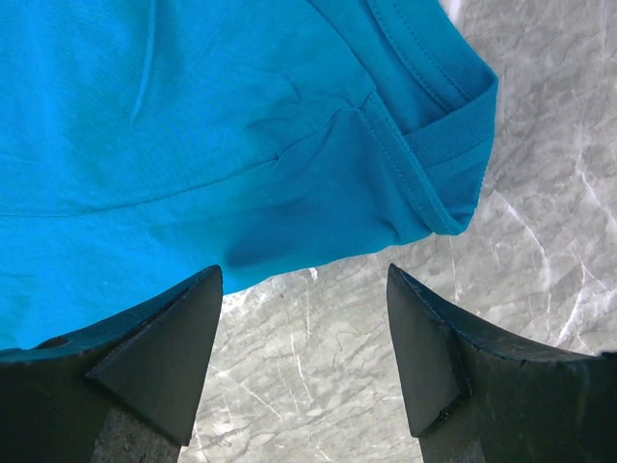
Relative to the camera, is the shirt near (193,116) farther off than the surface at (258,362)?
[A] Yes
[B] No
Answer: [B] No
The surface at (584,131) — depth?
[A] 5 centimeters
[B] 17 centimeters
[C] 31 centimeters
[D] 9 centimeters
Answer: [B] 17 centimeters
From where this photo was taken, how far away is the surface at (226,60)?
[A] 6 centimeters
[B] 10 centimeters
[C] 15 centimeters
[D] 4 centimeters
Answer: [C] 15 centimeters
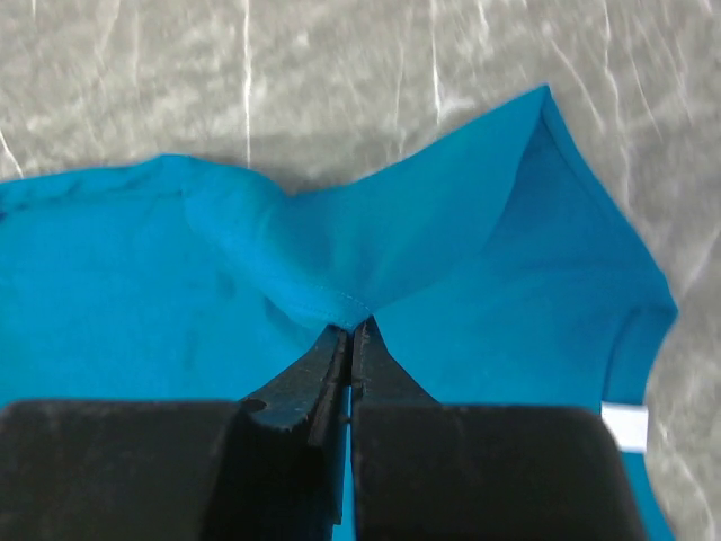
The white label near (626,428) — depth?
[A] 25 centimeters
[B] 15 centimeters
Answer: [A] 25 centimeters
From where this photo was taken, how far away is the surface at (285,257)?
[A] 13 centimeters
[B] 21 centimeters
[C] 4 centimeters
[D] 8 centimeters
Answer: [B] 21 centimeters
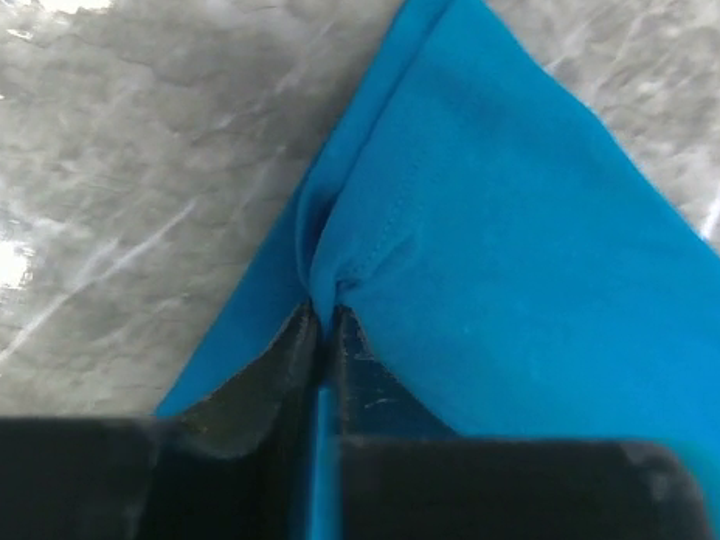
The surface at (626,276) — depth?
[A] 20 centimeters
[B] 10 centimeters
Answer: [A] 20 centimeters
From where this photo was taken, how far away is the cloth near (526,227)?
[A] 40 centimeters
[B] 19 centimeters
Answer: [B] 19 centimeters
